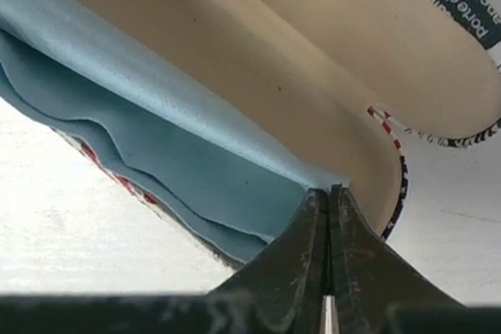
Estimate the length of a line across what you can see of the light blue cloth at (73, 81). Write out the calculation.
True size ≈ 3.0 cm
Edges: (46, 124), (110, 24)
Size in pixels = √((110 - 46)² + (124 - 24)²) = 119 px
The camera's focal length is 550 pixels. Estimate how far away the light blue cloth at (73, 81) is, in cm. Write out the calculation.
Distance = focal length · true size / size in pixels = 550 · 3.0 / 119 = 13.9 cm
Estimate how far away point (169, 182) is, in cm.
14.5
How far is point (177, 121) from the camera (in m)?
0.14
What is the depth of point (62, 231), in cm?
20.5
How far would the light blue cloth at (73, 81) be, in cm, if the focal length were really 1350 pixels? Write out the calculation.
Distance = focal length · true size / size in pixels = 1350 · 3.0 / 119 = 34.0 cm
